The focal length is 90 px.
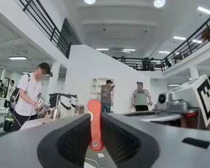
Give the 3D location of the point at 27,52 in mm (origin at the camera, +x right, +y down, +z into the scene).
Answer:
(-3049, -1156, 2789)

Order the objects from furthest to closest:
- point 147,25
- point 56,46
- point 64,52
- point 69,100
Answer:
point 147,25 > point 64,52 > point 56,46 > point 69,100

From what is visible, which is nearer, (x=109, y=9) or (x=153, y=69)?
(x=109, y=9)

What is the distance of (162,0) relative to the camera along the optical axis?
8.589 ft

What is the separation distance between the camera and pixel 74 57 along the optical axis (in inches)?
158.49

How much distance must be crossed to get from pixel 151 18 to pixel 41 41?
5997mm

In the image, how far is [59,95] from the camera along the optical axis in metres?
2.593

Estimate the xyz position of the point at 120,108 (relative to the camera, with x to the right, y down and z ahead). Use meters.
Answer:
(0.615, 0.962, 3.711)

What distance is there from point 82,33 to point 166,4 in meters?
5.426

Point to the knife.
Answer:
[94,127]

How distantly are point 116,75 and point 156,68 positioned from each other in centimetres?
373.6

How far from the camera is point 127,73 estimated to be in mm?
4028

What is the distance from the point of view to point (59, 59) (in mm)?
3286

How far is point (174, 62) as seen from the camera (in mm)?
4702

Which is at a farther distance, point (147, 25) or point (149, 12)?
point (147, 25)

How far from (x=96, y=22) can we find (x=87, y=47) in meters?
2.330

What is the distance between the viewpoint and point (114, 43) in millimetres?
7041

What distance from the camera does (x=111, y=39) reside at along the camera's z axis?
6.654 metres
